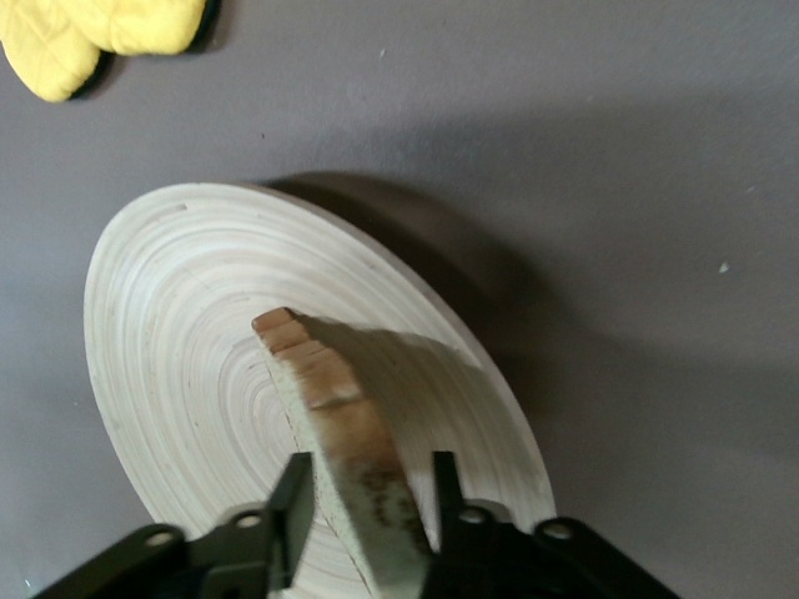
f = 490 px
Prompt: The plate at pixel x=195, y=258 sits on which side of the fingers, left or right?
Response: left

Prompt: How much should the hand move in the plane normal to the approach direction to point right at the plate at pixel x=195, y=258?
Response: left: 9.4 cm and up: 7.1 cm

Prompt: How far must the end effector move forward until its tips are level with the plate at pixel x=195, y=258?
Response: 9.2 cm

